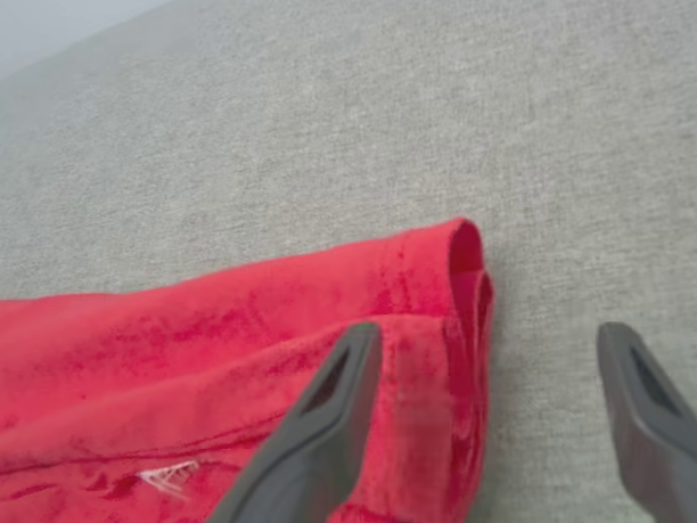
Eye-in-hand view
How far do you reckon the surface at (218, 329) is from the surface at (128, 285)?
A) 64 mm
B) 36 mm
A

depth of the surface at (592, 96) relative to the surface at (472, 315), how much more
A) 15 mm
B) 33 mm
B

Which object has the greater depth, the surface at (122, 421) or the surface at (128, 285)?
A) the surface at (128, 285)
B) the surface at (122, 421)
A

